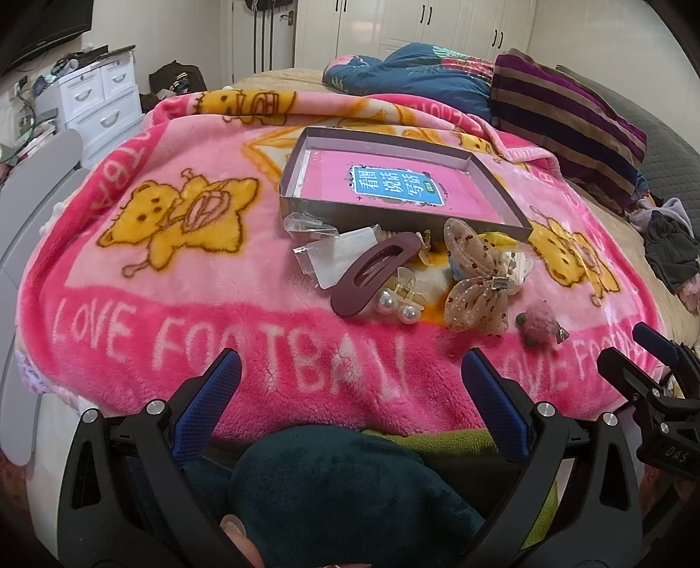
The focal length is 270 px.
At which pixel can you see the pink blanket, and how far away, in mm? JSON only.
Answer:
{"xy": [197, 331], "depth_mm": 189}

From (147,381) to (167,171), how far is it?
0.334 metres

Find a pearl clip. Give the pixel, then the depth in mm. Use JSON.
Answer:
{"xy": [398, 306], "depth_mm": 212}

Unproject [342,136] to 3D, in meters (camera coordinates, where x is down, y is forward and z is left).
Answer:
(-0.238, 0.405, 0.012)

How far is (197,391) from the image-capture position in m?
0.075

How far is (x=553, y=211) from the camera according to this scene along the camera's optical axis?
0.402 meters

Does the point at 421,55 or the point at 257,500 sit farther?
the point at 421,55

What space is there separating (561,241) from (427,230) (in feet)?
0.905

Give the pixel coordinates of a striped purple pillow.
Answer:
(568, 114)

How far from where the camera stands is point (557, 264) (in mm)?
298

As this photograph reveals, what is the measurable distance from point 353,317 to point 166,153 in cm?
40.5

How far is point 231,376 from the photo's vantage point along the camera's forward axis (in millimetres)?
98

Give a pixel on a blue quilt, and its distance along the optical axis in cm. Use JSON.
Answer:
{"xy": [419, 78], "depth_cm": 58.7}

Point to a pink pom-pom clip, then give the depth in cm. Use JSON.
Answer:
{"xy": [543, 328], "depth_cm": 20.0}

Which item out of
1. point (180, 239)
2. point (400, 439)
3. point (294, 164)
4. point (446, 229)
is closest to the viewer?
point (400, 439)

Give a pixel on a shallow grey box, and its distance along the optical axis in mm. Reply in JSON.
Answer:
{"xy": [306, 205], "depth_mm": 251}

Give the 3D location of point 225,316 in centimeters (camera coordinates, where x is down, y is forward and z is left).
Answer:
(3.0, 19.8, 10.0)

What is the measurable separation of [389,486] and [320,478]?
0.130ft

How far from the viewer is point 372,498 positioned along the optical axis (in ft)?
0.362

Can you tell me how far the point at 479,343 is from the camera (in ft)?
0.709

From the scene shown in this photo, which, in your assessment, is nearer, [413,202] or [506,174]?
[413,202]

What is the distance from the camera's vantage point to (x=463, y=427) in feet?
0.584

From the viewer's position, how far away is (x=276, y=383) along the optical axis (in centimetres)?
17.5
